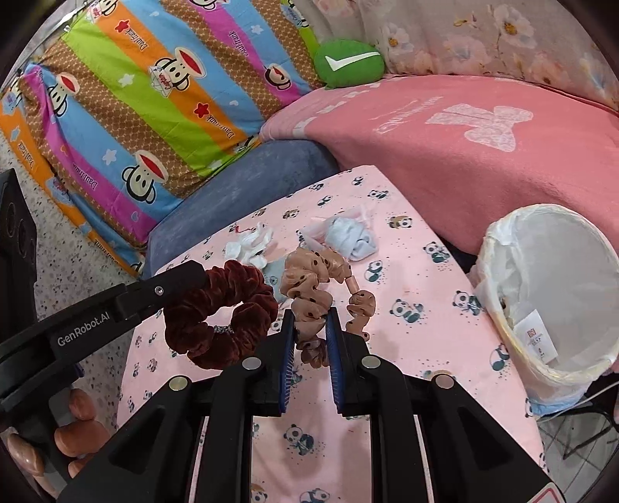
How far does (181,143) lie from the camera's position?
777mm

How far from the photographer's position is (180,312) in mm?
122

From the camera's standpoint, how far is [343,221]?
0.992 feet

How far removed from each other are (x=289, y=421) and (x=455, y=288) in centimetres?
23.2

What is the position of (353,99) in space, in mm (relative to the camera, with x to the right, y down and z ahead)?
(153, -586, 720)

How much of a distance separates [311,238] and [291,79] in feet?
3.310

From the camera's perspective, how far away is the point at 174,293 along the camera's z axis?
114mm

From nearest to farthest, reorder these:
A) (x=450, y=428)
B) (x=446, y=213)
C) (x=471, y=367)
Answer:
(x=450, y=428) < (x=471, y=367) < (x=446, y=213)

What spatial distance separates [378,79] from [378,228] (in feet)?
3.428

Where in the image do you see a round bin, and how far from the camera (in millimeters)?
(503,309), 186 millimeters

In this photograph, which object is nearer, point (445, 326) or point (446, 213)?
point (445, 326)

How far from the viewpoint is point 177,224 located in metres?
0.743

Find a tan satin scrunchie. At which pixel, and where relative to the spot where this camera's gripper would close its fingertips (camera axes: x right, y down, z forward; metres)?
(313, 293), offset (0.000, -0.020, -0.011)

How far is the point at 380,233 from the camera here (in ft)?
1.093

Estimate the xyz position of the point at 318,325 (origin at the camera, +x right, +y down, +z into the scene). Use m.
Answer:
(0.004, 0.032, 0.115)

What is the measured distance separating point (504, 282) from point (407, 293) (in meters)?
0.120

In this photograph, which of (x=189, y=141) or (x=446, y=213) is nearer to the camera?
(x=446, y=213)

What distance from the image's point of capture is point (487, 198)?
0.324m

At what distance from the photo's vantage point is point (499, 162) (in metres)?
0.272
